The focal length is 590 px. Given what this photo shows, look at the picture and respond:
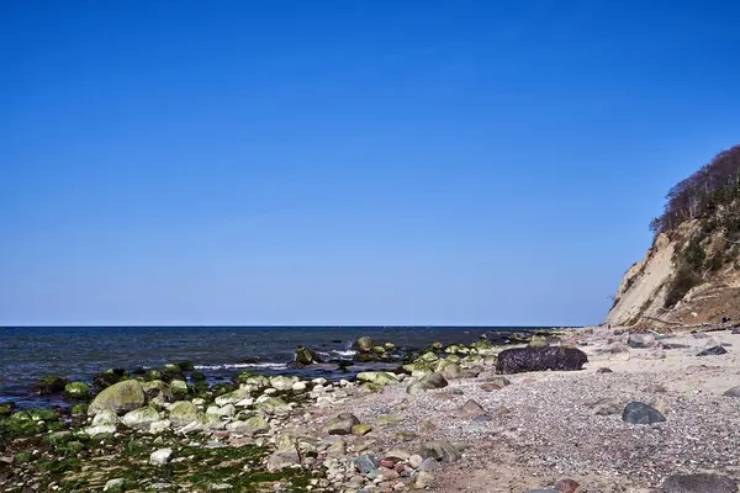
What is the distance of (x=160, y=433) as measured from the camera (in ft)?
41.2

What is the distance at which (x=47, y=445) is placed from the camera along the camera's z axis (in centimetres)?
1180

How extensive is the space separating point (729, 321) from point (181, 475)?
27918 millimetres

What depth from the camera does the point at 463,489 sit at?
7.19 m

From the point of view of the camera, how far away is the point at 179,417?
13836mm

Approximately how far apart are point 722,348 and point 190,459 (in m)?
15.2

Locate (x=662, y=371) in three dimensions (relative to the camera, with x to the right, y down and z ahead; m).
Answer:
(7.08, 3.03, 14.33)

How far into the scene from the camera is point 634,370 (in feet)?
50.6

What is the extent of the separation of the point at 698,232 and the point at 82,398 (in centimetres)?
3733

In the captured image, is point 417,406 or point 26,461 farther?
point 417,406

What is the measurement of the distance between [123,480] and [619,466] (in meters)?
7.01

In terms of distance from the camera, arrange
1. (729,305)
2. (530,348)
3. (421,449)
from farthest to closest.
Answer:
(729,305)
(530,348)
(421,449)

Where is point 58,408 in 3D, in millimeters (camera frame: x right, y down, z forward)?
(-8797, 4582, 16734)

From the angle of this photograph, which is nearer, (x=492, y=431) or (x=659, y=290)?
(x=492, y=431)

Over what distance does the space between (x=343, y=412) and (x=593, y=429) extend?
19.0ft

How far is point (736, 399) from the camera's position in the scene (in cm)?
1017

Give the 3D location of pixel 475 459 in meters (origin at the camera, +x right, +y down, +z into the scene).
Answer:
(1.49, 3.00, 8.35)

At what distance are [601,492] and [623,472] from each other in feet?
2.47

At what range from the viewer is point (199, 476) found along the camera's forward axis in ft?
29.3

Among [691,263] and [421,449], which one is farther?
[691,263]

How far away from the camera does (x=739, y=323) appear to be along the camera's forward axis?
26.6 metres

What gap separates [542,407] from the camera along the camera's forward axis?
1110 centimetres

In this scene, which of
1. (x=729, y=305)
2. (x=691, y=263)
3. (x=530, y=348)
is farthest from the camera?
(x=691, y=263)
